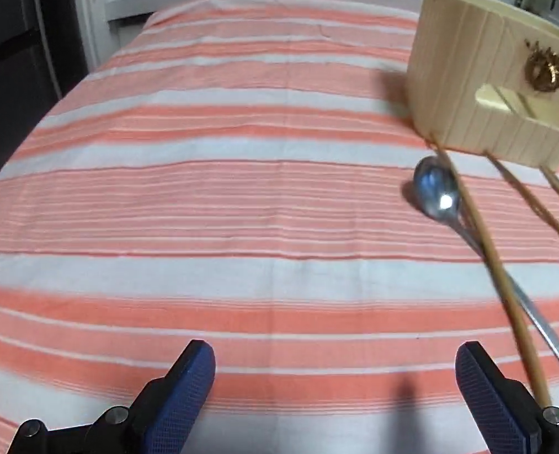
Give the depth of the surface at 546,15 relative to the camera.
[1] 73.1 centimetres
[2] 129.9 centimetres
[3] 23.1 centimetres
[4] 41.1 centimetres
1

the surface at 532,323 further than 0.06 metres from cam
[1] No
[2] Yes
2

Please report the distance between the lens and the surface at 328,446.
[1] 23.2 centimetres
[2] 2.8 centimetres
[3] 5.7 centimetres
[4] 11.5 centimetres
4

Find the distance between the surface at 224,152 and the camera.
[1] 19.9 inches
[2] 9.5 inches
2

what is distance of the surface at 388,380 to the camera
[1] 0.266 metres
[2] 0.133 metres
2

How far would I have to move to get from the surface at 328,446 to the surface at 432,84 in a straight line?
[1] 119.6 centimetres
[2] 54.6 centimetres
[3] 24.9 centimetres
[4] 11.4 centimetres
3

